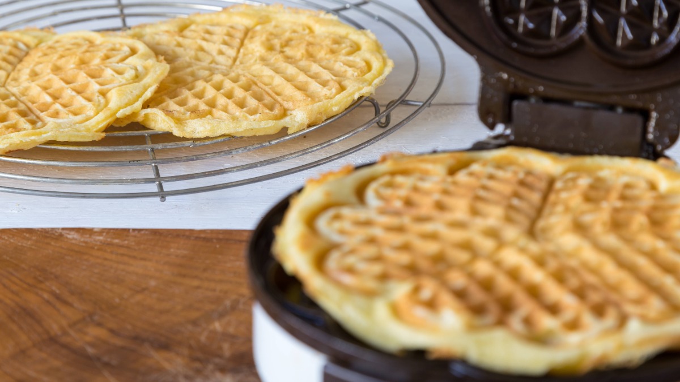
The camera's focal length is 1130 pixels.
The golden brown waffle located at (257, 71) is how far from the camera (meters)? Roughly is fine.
Approximately 0.67 meters
